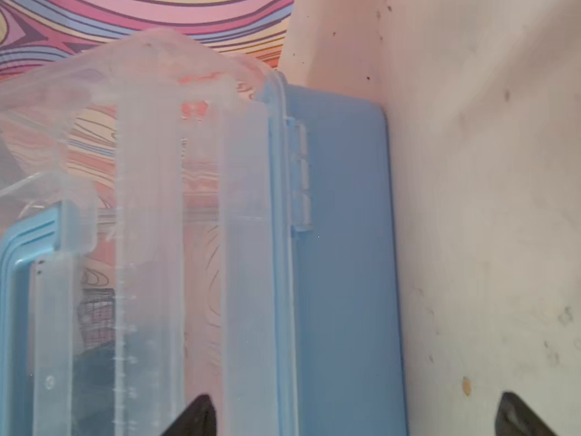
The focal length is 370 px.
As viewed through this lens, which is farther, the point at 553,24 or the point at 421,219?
the point at 421,219

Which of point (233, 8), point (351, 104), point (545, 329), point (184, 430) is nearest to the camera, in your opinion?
point (184, 430)

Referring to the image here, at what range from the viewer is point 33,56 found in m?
0.55

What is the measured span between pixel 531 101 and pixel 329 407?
15.3cm

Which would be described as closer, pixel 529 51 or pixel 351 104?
pixel 529 51

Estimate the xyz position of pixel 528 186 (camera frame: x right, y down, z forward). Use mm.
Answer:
(84, -10, 118)

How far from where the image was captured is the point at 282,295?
0.17m

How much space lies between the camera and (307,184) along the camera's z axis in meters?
0.18

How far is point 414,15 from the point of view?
184 mm

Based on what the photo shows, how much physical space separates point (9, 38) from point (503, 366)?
2.115 feet

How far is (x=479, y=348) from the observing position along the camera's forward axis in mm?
146

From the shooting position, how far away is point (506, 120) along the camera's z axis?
0.13m

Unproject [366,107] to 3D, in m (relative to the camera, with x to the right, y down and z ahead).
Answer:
(0.045, -0.060, 0.210)

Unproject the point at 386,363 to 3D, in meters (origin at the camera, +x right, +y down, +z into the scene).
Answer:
(0.053, 0.074, 0.198)

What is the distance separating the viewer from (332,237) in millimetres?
191

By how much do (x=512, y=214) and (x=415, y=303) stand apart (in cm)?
8.0

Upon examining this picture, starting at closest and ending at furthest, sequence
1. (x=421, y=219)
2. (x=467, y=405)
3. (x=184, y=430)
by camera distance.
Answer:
1. (x=184, y=430)
2. (x=467, y=405)
3. (x=421, y=219)

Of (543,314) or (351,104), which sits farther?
(351,104)

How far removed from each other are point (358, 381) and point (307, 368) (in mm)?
32

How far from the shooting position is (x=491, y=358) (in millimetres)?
139

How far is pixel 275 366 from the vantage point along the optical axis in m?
0.17

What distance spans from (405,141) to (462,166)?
51mm

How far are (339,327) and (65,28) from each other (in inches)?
20.66
